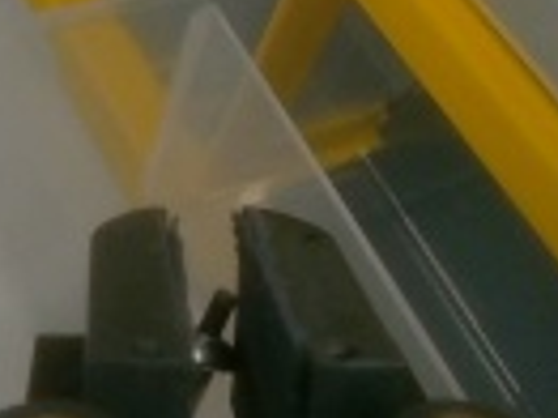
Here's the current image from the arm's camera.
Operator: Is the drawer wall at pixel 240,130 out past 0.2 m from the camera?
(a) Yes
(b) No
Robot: b
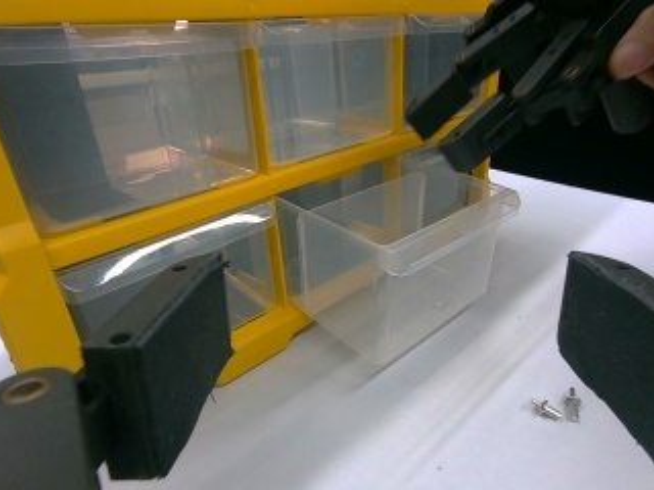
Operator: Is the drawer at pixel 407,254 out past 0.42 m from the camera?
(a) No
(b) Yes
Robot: a
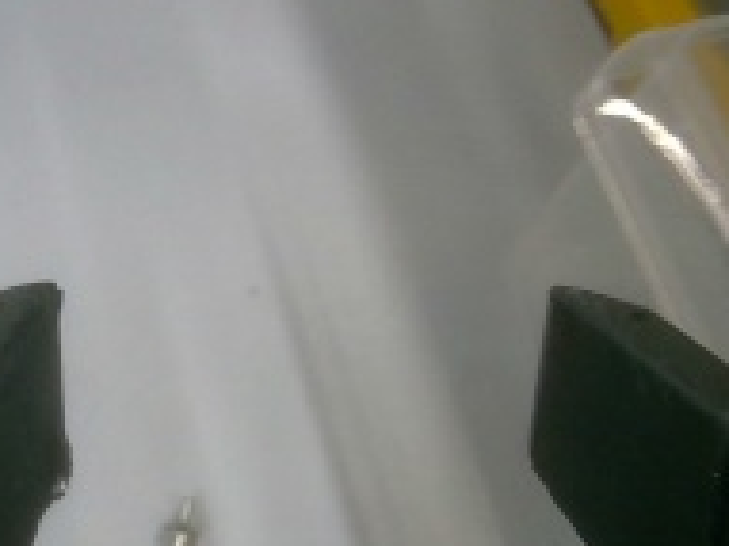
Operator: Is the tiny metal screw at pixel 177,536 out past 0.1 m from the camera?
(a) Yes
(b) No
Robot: a
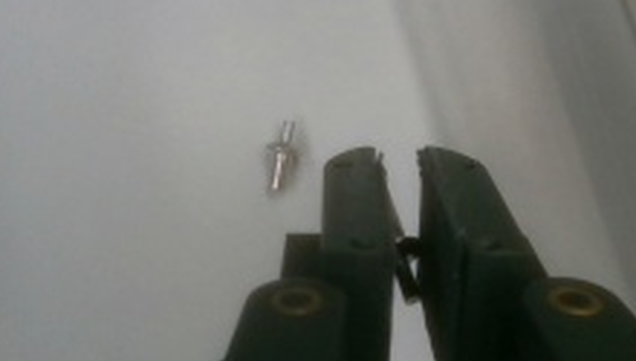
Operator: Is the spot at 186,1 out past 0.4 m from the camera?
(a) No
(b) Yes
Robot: a
